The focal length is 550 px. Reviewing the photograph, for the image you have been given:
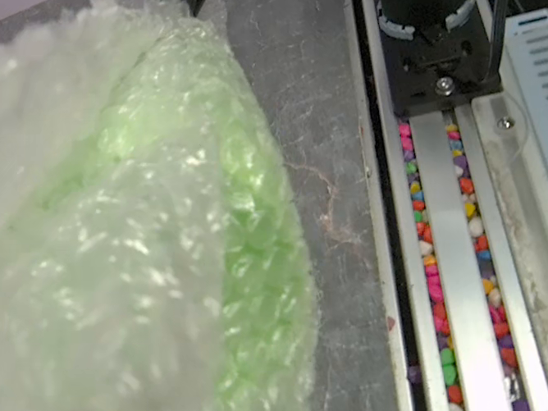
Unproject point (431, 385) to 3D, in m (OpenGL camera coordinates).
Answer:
(0.086, -0.101, -0.378)

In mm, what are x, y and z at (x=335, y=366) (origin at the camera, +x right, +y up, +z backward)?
(35, -98, -391)

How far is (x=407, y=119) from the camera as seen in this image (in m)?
0.497

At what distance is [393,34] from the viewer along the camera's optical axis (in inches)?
20.44

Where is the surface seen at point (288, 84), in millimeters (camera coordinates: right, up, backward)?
(7, 102, -541)

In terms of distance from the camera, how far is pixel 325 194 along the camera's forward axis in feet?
1.529

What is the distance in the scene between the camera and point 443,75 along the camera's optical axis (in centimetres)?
49.5

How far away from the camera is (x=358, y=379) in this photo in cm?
38.5

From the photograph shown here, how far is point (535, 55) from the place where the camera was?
19.52 inches

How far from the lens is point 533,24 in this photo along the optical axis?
517 mm

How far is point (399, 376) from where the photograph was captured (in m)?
0.387

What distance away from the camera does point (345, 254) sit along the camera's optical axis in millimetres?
434
